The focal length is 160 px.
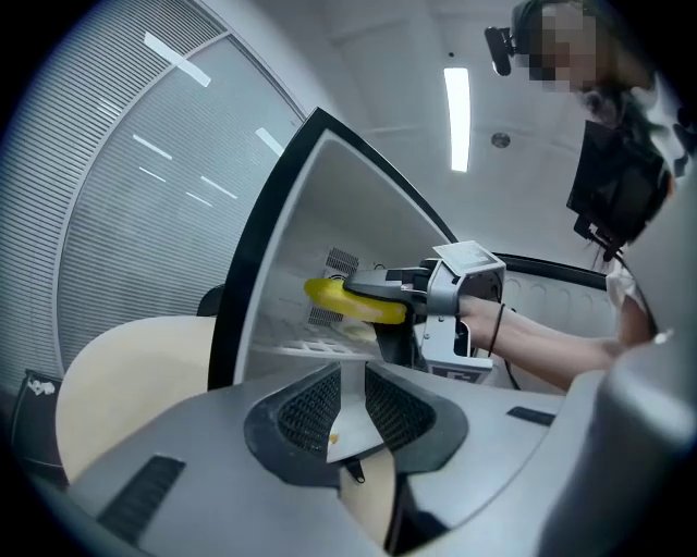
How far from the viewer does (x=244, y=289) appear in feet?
0.366

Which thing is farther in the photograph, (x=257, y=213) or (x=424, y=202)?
(x=424, y=202)

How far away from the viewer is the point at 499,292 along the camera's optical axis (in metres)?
0.158

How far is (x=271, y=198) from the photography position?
0.117m

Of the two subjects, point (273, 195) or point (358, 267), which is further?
point (358, 267)

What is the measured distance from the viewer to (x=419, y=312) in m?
0.177

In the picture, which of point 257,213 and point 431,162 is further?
point 431,162

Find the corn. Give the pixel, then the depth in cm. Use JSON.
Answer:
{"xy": [354, 304], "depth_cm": 19.4}

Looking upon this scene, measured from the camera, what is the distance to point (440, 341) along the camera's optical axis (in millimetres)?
132

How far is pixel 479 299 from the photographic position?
0.150 m

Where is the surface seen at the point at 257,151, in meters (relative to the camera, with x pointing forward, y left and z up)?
(0.873, 0.637, 0.878)

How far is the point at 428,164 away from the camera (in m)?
2.139

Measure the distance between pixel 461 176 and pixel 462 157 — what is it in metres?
1.018

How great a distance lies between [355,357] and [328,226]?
252mm

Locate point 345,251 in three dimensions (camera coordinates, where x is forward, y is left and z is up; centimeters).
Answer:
(39.5, 1.1, 6.6)

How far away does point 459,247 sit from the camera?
18.1 centimetres

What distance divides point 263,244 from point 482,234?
9.643 ft

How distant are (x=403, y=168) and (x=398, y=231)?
2.871 metres
